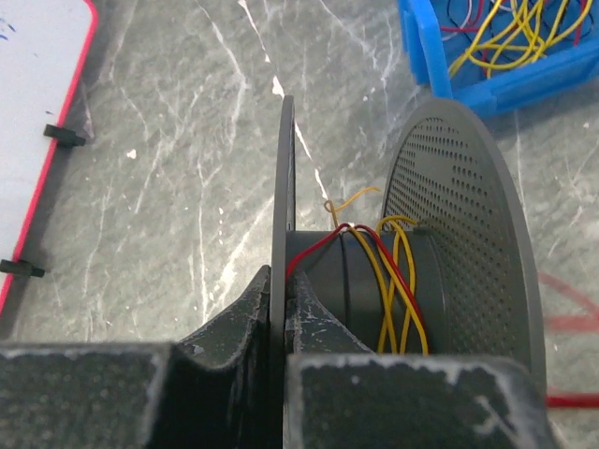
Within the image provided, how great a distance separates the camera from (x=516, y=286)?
0.111 metres

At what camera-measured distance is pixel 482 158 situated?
130 mm

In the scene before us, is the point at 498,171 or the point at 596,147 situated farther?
the point at 596,147

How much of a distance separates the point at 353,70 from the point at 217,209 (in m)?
0.187

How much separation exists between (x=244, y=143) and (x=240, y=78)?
0.249 ft

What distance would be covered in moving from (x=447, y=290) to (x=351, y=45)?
0.311m

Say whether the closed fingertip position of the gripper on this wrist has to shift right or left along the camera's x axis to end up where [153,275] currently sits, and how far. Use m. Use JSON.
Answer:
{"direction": "left", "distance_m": 0.142}

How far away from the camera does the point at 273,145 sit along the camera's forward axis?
1.295ft

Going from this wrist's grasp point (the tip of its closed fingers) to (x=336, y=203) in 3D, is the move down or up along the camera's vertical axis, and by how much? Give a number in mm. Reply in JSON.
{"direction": "up", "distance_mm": 37}

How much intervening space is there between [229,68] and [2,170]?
26.2 centimetres

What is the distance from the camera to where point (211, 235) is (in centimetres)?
39.5

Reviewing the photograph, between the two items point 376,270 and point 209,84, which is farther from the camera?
point 209,84

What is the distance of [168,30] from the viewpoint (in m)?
0.472

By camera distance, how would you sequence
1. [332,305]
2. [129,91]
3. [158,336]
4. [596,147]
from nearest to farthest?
1. [332,305]
2. [596,147]
3. [158,336]
4. [129,91]

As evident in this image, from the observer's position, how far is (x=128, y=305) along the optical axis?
408mm

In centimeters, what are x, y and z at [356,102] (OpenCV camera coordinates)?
(5.3, -11.4, 37.7)

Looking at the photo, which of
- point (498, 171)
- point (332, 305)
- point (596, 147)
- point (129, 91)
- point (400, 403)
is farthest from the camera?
point (129, 91)

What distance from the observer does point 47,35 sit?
0.441m

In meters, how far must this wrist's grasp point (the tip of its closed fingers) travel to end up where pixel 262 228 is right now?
0.233

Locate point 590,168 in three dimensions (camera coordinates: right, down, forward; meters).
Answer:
(0.223, -0.043, 0.305)

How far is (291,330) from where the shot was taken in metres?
0.089

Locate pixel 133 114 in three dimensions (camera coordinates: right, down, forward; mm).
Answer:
(-189, -125, 460)

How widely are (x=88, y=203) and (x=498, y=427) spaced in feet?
1.617

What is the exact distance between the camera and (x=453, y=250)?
5.92 inches

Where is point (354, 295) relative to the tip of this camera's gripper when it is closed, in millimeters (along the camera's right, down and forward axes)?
(27, 10, 11)

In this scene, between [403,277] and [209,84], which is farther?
[209,84]

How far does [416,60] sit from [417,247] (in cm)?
21.5
